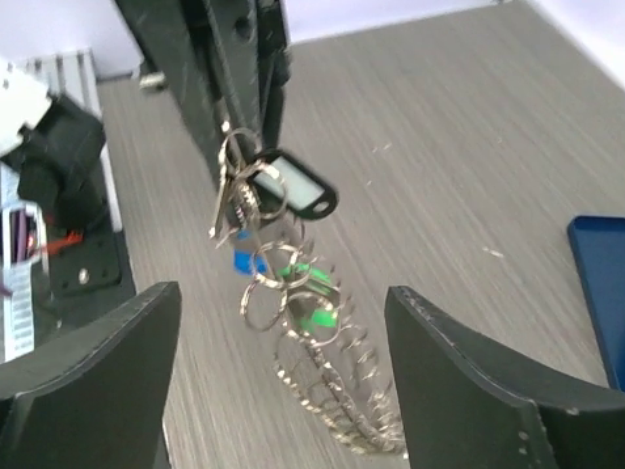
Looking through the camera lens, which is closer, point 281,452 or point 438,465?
point 438,465

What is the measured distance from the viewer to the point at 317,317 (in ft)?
0.712

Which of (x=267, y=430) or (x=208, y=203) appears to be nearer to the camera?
(x=267, y=430)

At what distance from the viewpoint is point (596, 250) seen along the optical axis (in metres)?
0.565

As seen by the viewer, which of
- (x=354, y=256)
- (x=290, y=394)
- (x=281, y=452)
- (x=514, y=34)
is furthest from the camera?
(x=514, y=34)

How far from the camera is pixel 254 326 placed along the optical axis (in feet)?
1.635

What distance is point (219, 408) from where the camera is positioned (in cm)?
45.3

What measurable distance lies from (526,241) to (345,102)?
292 millimetres

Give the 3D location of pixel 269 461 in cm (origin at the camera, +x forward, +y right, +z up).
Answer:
(43.0, -3.7, -19.1)

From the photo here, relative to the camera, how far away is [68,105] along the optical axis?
460 millimetres

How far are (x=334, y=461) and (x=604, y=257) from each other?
36.2cm

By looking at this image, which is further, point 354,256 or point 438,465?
point 354,256

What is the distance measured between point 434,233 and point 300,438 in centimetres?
26.3

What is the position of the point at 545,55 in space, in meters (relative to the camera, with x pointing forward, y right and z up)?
(0.767, 0.344, 0.264)

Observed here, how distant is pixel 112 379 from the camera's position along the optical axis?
0.300 feet

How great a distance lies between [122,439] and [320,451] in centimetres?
37.1

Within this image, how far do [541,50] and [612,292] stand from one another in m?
0.411

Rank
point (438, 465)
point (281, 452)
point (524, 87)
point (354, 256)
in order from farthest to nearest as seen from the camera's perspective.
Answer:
point (524, 87), point (354, 256), point (281, 452), point (438, 465)

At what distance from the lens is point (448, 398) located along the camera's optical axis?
0.298 feet

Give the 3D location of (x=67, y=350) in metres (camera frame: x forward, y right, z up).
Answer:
(0.088, -0.043, -0.020)

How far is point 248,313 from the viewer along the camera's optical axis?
19.92 inches

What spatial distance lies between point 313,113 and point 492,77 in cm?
26.5

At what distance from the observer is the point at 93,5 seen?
2.270 feet
